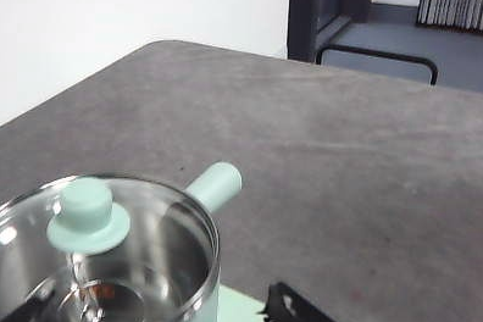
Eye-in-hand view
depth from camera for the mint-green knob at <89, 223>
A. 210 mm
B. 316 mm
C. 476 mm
B.
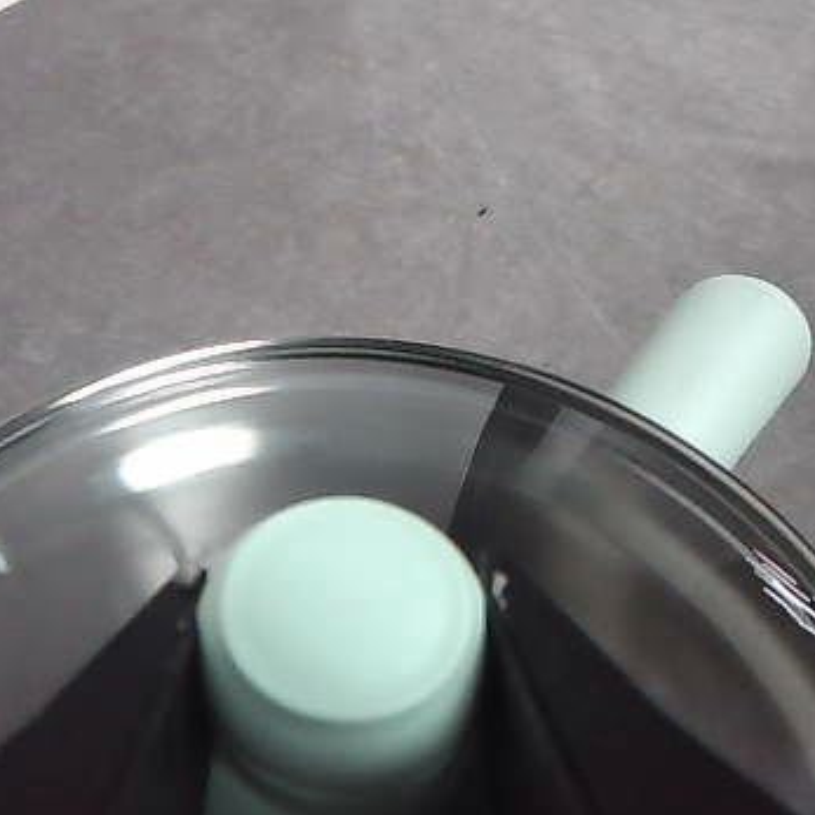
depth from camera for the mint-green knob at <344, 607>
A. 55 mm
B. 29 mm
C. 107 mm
C.
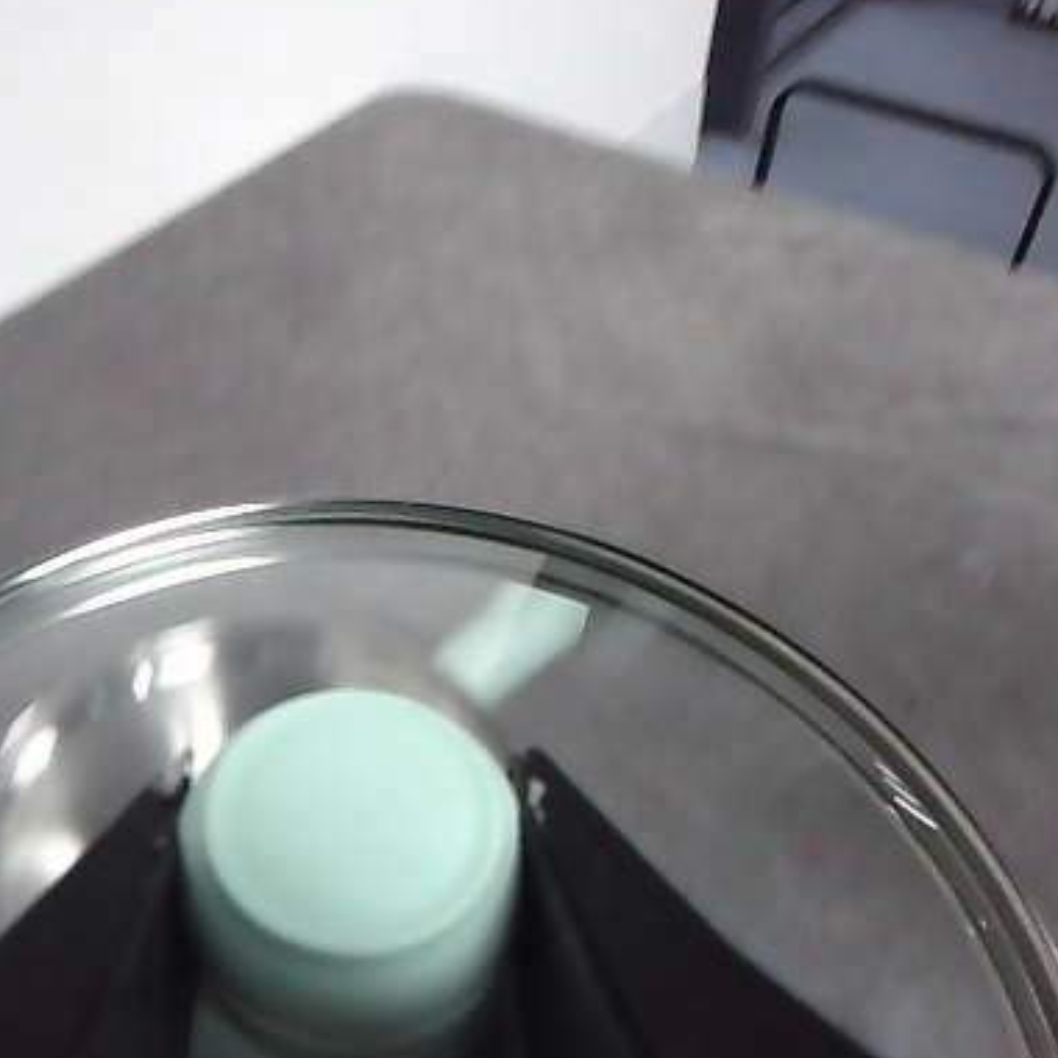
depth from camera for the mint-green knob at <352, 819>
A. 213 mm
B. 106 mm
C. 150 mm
B.
